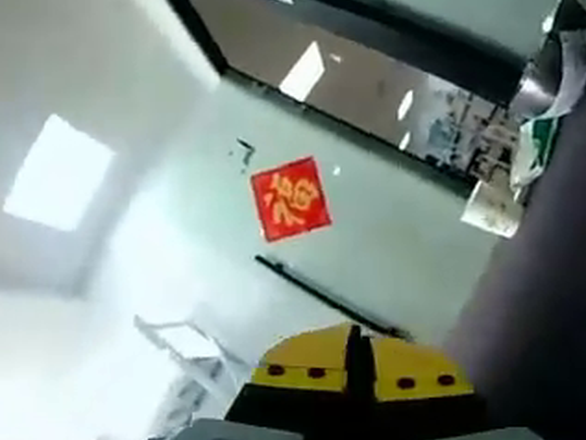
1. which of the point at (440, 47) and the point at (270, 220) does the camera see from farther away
point at (270, 220)
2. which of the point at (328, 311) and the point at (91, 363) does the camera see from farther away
point at (91, 363)
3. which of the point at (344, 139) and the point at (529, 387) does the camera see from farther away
point at (344, 139)
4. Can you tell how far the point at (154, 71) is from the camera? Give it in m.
1.4
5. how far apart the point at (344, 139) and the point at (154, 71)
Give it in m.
0.8
